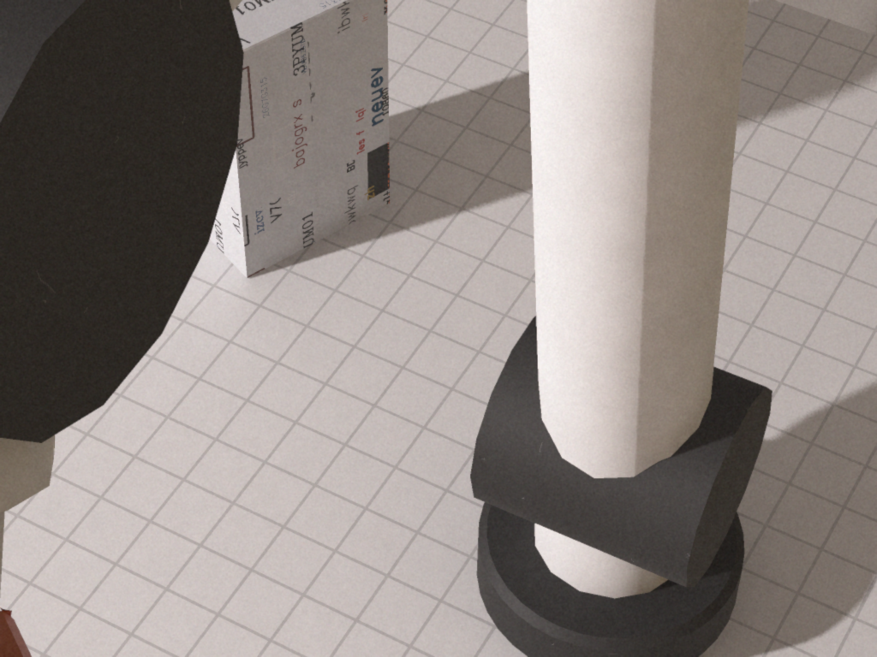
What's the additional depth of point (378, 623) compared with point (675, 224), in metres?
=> 0.245 m.
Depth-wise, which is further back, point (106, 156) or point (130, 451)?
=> Point (130, 451).
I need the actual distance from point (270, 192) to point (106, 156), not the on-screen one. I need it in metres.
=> 0.721 m.
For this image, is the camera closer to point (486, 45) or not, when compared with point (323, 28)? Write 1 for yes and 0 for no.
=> 0
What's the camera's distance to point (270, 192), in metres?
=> 1.096 m.
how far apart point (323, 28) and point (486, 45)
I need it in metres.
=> 0.232 m.
